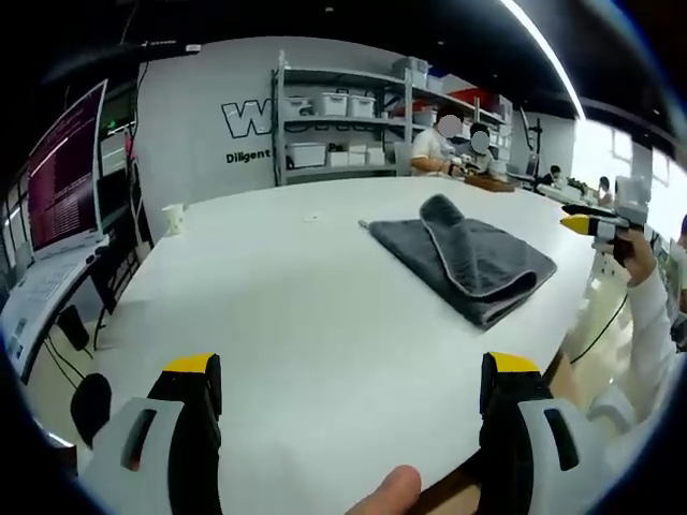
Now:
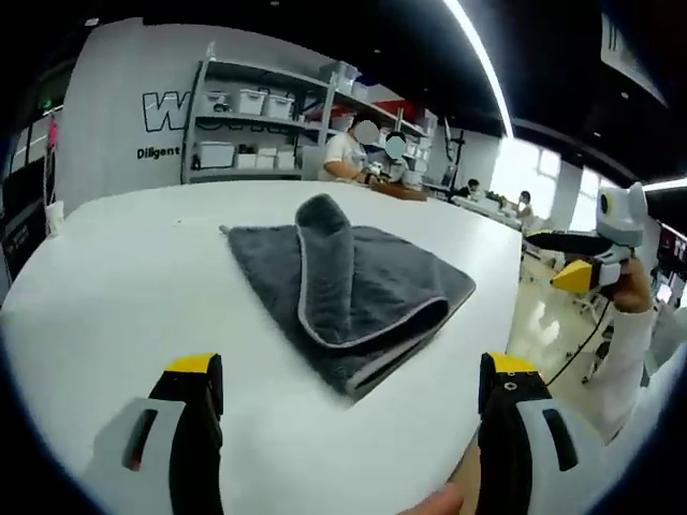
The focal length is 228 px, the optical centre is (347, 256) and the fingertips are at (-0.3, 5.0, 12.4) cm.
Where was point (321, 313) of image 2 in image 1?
[461, 278]
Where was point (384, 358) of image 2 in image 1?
[500, 306]
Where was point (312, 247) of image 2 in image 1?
[439, 235]
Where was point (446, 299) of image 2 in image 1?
[534, 272]
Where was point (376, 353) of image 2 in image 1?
[495, 302]
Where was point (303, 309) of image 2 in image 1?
[451, 275]
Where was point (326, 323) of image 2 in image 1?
[467, 283]
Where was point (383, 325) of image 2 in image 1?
[498, 285]
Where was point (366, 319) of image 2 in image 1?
[487, 282]
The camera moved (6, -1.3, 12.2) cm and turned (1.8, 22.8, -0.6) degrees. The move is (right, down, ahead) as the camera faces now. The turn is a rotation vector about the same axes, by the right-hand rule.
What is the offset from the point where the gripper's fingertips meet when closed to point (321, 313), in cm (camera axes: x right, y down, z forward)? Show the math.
Match in image 1: (461, 278)
Lens distortion: too large to triangulate
Depth by eye ≈ 20.9 cm
Right of the camera ≈ -2.4 cm
Down from the camera ≈ 5.4 cm
From the fingertips = (right, down, depth) - fingertips = (-2.4, 5.4, 20.9) - (-0.3, 5.0, 12.4) = (-2.1, 0.4, 8.5) cm
Between the fingers? no
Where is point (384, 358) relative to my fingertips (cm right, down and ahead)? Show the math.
Match in image 1: (500, 306)
Lens distortion: significant, but it mostly cancels in the depth
With the camera's turn undone = (500, 306) rotated by (-1.8, -22.8, 0.6) degrees = (392, 306)
Disparity in y = 306 - 358 = -52 px
Pixels from centre = 306 - 256 = 50 px
Depth = (focal length * move down - pixels from centre * move ahead) / disparity = (228 * (-1.3) - 50 * 12.2) / (-52) = (-296.4 - 610) / (-52) = -906.4 / (-52) = 17.4 cm
Right of the camera ≈ 3.1 cm
Down from the camera ≈ 8.5 cm
From the fingertips = (right, down, depth) - fingertips = (3.1, 8.5, 17.4) - (-0.3, 5.0, 12.4) = (3.4, 3.5, 5.0) cm
Between the fingers? no
